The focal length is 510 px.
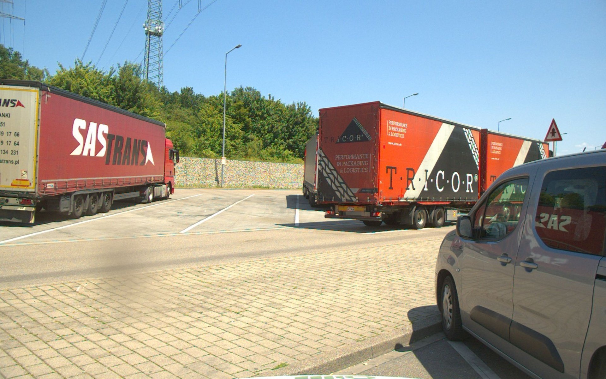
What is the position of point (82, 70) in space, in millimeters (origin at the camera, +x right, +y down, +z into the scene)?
(-18904, -9257, 42714)

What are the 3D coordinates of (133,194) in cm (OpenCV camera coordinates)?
(-793, 34, 2316)

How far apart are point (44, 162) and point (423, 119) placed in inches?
492

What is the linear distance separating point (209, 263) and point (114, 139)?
13.0 m

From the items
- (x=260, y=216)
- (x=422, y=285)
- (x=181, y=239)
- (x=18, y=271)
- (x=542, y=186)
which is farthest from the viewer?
(x=260, y=216)

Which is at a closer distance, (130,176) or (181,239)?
(181,239)

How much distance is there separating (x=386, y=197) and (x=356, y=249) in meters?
6.10

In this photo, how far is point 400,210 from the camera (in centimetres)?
1830

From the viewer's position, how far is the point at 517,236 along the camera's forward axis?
4075mm

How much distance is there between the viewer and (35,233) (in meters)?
13.9

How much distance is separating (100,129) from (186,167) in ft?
89.4

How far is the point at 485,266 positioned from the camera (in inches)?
173

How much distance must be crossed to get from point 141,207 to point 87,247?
1194 cm

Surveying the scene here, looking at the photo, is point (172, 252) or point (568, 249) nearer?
point (568, 249)

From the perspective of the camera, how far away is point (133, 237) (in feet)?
45.7

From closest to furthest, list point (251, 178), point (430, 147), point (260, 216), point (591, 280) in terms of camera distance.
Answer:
point (591, 280), point (430, 147), point (260, 216), point (251, 178)

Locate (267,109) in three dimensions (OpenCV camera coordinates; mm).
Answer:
(-4534, -8269, 57358)

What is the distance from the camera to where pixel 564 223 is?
363cm

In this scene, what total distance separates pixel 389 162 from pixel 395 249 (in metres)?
5.96

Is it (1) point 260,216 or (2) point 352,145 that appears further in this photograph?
(1) point 260,216

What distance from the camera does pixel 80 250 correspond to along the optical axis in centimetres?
1102

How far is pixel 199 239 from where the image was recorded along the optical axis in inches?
539

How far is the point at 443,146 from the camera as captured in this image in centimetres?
1974
